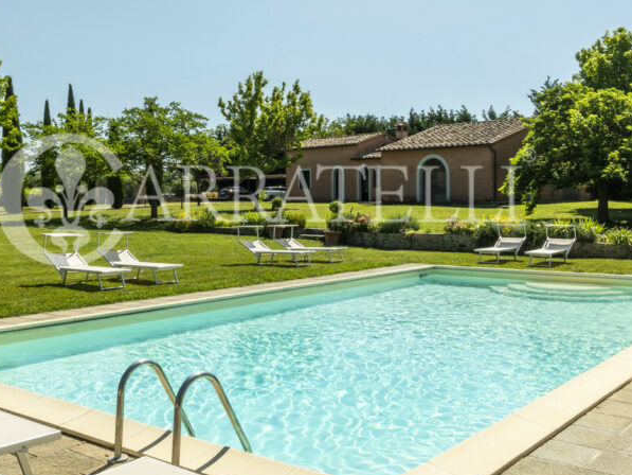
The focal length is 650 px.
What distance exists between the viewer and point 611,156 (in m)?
21.5

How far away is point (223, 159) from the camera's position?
114 feet

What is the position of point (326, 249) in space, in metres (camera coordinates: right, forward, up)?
(0.25, 16.75, -0.31)

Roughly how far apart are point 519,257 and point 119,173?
2070cm

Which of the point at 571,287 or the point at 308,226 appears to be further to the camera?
the point at 308,226

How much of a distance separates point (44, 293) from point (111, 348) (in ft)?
11.2

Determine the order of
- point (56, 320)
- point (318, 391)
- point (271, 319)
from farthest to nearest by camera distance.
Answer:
point (271, 319), point (56, 320), point (318, 391)

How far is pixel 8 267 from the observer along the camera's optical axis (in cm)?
1444

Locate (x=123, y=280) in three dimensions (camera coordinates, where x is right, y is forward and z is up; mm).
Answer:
(-3585, 11899, -796)

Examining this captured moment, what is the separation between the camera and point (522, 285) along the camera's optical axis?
14555 millimetres

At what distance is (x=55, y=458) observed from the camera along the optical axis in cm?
372

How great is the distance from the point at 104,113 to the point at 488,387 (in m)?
29.7

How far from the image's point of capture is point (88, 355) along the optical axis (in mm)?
7832

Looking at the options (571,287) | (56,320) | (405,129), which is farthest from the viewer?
(405,129)

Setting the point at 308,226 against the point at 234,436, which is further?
the point at 308,226

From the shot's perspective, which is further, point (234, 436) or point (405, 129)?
point (405, 129)

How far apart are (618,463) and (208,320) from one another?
698cm

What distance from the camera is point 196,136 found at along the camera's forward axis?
32.2 meters

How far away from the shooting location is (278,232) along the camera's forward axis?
22187 millimetres

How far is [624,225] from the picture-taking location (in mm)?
21817

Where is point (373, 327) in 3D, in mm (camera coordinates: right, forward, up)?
(858, 10119, -1366)

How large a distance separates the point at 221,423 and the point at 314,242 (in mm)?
15905

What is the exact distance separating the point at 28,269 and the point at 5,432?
12374 millimetres
